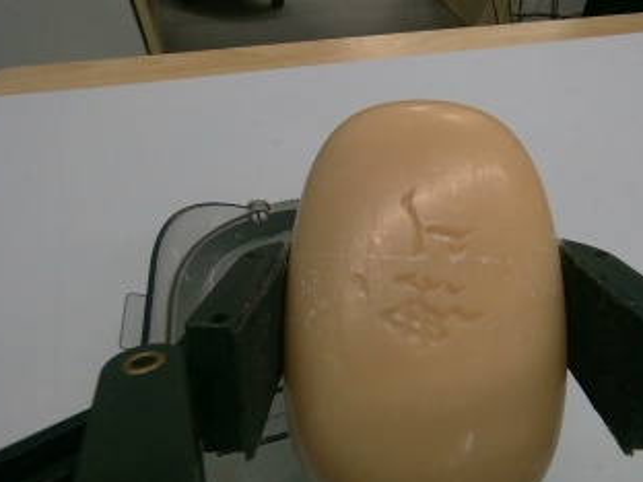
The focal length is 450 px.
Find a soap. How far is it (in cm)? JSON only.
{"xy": [425, 324], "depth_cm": 7.7}
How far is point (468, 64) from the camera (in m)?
0.388
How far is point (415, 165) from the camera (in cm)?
8.7
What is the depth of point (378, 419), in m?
0.074
